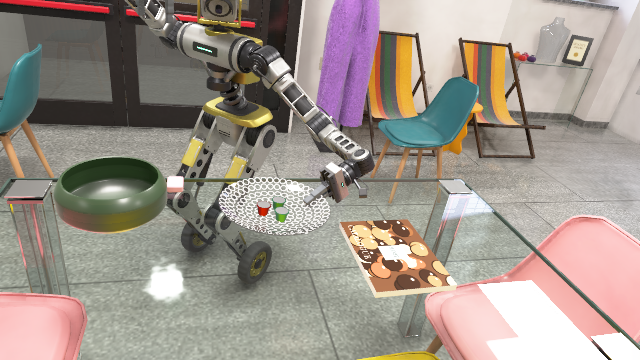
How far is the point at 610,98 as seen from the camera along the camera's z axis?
5.085 m

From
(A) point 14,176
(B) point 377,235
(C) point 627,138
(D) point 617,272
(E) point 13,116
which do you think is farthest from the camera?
(C) point 627,138

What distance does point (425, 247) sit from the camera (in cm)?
119.1

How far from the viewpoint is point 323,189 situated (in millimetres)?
1216

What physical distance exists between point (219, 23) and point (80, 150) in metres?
1.994

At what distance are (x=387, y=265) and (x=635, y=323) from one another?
75.5 cm

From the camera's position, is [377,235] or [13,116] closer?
[377,235]

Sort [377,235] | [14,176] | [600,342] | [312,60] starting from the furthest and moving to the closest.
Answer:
[312,60], [14,176], [377,235], [600,342]

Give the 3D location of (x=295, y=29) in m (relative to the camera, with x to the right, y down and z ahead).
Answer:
(-0.192, -1.181, 3.364)

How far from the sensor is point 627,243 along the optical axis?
129.5 cm

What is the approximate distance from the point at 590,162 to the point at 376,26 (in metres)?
2.602

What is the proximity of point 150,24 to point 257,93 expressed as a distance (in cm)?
197.5

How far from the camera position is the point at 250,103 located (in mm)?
1833

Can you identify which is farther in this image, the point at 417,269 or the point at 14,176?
the point at 14,176

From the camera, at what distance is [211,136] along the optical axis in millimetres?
1840

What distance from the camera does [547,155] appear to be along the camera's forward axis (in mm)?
4177

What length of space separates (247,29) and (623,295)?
2893 mm

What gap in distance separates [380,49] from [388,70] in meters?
0.204

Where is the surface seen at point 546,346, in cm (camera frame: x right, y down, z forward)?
(50.2, 36.9, 95.1)

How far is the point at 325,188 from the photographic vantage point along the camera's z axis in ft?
3.998

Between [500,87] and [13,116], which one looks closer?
[13,116]

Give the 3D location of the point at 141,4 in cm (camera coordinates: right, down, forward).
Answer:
(-54.0, -53.1, 129.7)

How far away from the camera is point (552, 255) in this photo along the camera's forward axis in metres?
1.492
